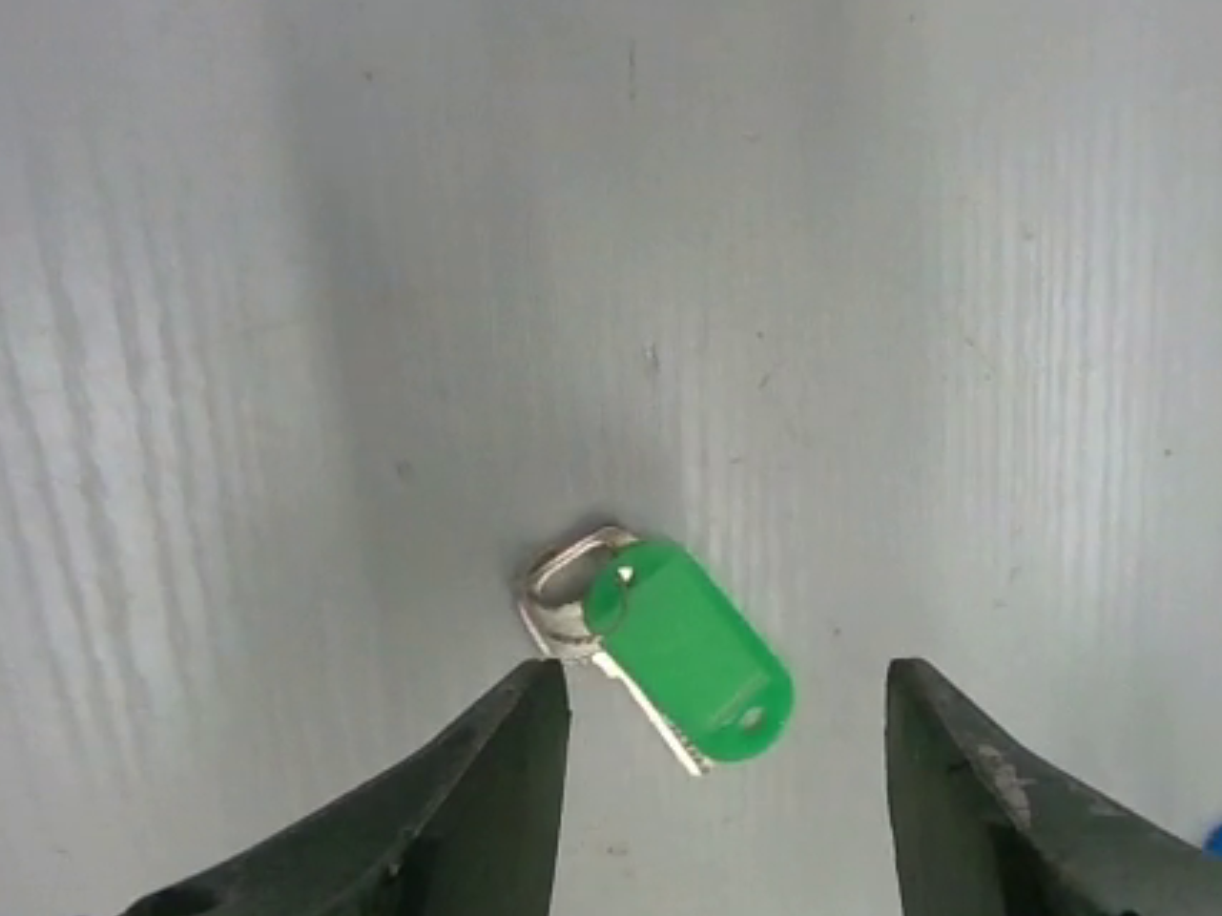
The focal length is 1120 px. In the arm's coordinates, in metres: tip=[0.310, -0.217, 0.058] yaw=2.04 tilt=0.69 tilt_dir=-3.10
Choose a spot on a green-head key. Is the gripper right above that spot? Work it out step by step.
Green-head key: at (699, 651)
Spot straight below the gripper: (641, 591)
Gap right in the image: about 0.011 m
Gap up in the image: about -0.012 m
Image right, in the arm's axes = (cos(yaw), sin(yaw)) = (cos(2.04), sin(2.04)) = (-0.452, 0.892)
Image up, in the arm's axes = (-sin(yaw), cos(yaw)) = (-0.892, -0.452)
Move = gap right * image right + gap up * image up = 0.011 * (-0.452, 0.892) + (-0.012) * (-0.892, -0.452) = (0.006, 0.015) m
Target = tip + move = (0.310, -0.217) + (0.006, 0.015) = (0.316, -0.202) m
Distance to move = sqrt(0.006^2 + 0.015^2) = 0.016 m
Lined up (within 0.02 m)? 0.016 < 0.02, so yes
